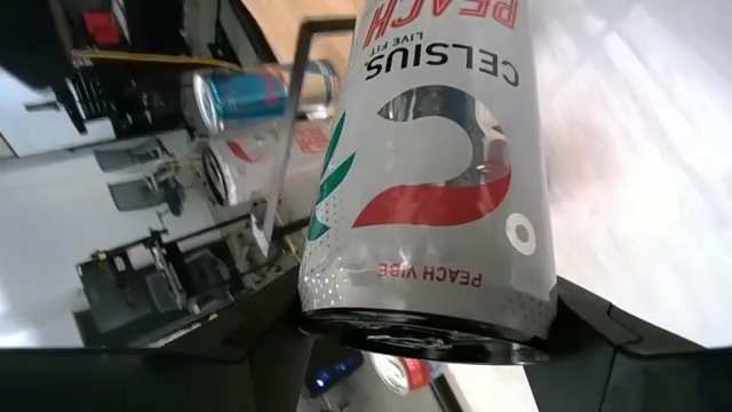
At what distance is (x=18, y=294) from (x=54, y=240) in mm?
512

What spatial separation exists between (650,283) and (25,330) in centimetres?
441.7

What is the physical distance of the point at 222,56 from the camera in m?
3.05

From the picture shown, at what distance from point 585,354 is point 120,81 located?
2.58m

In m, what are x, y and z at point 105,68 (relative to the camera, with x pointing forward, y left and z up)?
(1.923, 1.382, 0.747)

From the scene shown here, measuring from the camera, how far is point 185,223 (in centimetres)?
399.0

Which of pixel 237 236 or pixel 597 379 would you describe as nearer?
pixel 597 379

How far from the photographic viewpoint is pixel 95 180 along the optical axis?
371.0 centimetres

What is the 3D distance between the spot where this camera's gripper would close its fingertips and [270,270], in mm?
3797

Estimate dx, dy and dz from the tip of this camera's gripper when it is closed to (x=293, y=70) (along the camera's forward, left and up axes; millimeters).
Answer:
(73, 48, 88)

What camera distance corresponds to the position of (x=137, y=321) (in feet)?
9.40

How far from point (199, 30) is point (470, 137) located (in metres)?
4.00

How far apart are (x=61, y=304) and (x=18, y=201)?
3.375 ft

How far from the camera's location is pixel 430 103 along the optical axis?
6.6 centimetres

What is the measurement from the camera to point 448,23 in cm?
7.5

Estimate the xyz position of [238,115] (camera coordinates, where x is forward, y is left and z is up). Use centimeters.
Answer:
(33.2, 11.7, 8.6)

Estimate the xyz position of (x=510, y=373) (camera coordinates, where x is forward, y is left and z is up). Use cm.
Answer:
(38.2, -14.7, -16.9)

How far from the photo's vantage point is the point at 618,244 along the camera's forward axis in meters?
0.26

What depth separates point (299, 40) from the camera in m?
0.17

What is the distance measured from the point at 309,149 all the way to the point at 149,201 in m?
4.23

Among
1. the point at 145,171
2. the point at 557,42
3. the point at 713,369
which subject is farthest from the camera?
the point at 145,171

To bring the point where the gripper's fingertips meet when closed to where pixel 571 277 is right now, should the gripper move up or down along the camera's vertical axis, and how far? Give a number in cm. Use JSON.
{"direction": "down", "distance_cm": 3.4}

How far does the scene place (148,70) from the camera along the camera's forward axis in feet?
6.85

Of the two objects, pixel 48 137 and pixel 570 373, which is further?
pixel 48 137

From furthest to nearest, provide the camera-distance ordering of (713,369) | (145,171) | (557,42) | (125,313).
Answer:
(145,171) > (125,313) > (557,42) > (713,369)

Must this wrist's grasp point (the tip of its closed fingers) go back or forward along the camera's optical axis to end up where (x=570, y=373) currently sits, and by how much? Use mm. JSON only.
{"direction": "back", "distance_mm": 37}

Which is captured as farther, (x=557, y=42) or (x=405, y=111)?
(x=557, y=42)
